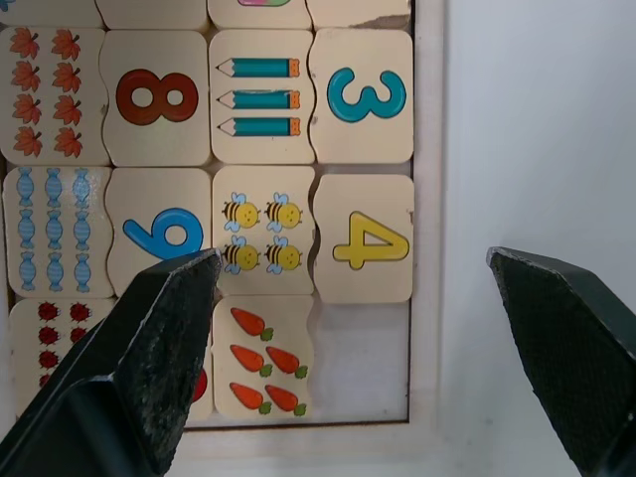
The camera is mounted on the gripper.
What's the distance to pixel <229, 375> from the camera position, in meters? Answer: 0.110
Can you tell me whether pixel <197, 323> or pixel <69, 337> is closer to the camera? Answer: pixel <197, 323>
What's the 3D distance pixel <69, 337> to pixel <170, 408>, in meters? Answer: 0.057
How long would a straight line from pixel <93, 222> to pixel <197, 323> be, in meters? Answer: 0.045
